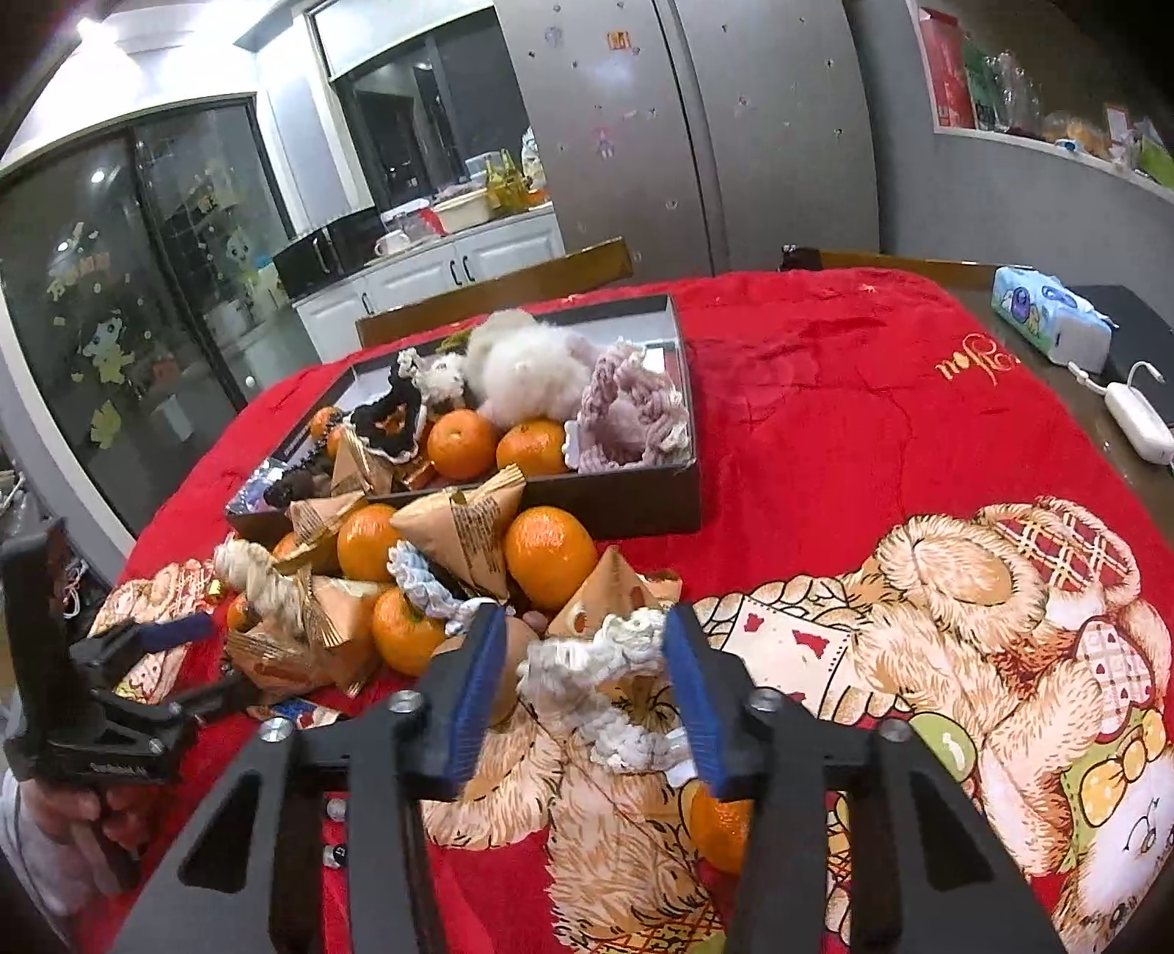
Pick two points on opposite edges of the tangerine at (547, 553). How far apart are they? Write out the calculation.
Actual size ~ 3.3 cm
Edges: (518, 583), (579, 521)
Apparent size = sqrt((579 - 518)**2 + (583 - 521)**2) = 87 px
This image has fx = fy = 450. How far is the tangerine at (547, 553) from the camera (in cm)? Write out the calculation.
Distance = focal length * actual size / apparent size = 450 * 3.3 / 87 = 17.1 cm
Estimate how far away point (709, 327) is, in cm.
34.9
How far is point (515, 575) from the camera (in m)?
0.17
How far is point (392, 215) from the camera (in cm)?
162.5
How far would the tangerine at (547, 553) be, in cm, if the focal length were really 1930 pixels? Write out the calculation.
Distance = focal length * actual size / apparent size = 1930 * 3.3 / 87 = 73.2 cm
